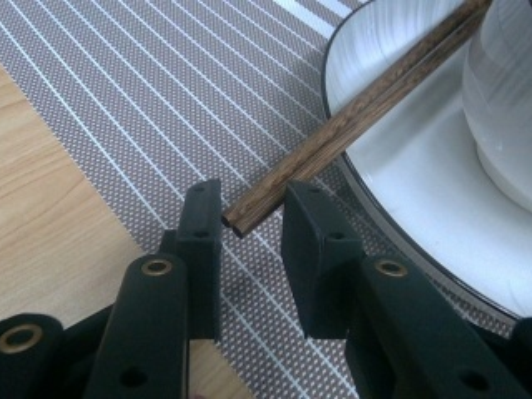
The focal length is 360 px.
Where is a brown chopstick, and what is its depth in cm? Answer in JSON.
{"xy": [328, 142], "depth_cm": 11.7}
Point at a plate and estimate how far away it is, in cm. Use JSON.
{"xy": [479, 243], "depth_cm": 13.5}
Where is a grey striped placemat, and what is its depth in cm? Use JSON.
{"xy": [168, 85], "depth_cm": 17.8}
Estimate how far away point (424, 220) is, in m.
0.14
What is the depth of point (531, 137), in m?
0.10
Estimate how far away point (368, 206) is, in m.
0.12
